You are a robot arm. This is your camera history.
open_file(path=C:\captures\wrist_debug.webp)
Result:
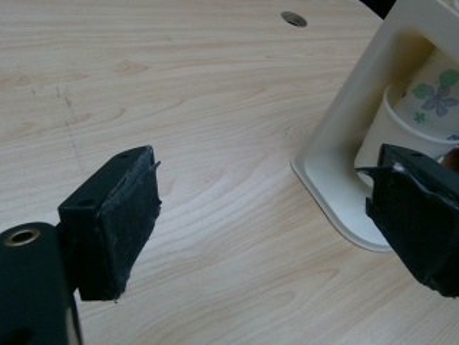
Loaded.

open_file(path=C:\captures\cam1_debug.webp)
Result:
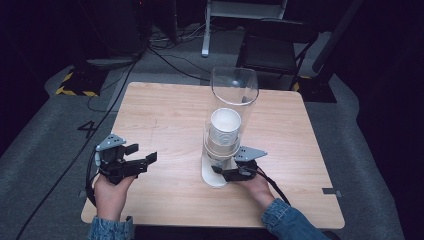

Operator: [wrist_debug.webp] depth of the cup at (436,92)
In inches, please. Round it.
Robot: About 8 inches
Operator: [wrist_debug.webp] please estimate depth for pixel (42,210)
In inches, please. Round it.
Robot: About 10 inches
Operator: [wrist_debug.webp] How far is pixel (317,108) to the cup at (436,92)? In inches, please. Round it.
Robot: About 8 inches
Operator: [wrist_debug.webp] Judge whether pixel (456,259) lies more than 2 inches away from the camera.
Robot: Yep
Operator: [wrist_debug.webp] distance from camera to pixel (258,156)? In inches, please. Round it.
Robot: About 13 inches
